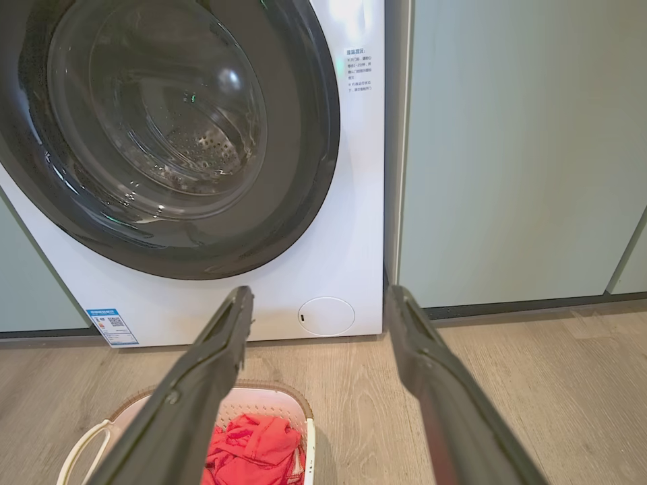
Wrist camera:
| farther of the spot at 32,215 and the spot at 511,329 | The spot at 511,329 |
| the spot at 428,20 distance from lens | 15.8 inches |
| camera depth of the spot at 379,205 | 20.5 inches |
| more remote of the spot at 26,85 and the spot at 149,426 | The spot at 26,85 |
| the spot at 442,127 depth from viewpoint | 18.5 inches |
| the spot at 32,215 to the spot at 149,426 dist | 25.4 inches |
